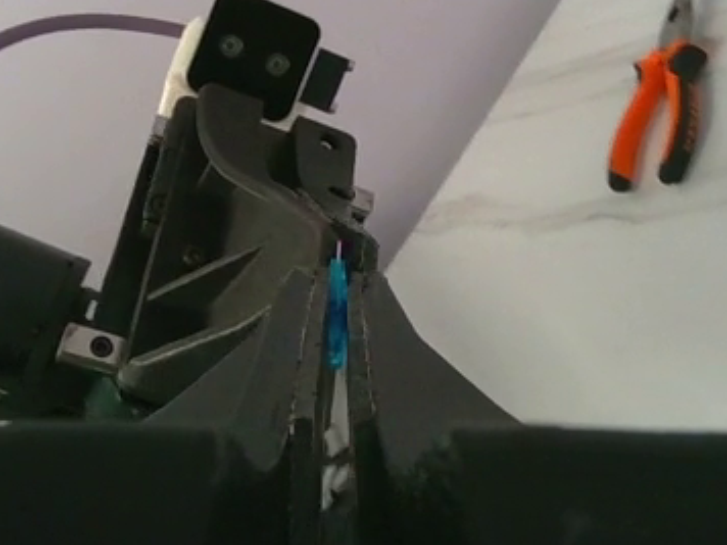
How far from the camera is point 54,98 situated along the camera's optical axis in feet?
2.191

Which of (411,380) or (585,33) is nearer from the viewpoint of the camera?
(411,380)

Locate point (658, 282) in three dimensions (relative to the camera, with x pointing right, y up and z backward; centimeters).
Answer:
(16.3, -0.5, -44.8)

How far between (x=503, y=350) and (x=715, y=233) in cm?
17.1

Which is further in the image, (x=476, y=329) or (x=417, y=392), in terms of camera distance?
(x=476, y=329)

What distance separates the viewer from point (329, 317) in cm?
11.9

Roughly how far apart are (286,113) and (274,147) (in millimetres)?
49

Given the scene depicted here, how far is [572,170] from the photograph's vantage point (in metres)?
0.564

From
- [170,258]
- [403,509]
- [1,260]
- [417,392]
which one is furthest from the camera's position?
[1,260]

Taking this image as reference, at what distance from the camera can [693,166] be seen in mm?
460

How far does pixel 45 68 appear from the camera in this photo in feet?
2.147

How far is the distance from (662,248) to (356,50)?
1.132 ft

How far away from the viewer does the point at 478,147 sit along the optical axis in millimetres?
708

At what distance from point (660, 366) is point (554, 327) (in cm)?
9.6

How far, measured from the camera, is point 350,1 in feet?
2.205

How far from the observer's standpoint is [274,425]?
7.9 cm

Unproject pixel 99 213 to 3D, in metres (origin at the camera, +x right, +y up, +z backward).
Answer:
(-0.240, 0.054, -0.724)

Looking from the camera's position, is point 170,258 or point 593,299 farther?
point 593,299

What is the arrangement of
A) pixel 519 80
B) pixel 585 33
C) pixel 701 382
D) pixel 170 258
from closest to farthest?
pixel 170 258 < pixel 701 382 < pixel 585 33 < pixel 519 80

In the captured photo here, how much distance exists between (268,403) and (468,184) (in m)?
0.622

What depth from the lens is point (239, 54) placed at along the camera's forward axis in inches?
11.27

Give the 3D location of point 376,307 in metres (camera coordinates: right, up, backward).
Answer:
(0.002, -0.005, -0.120)
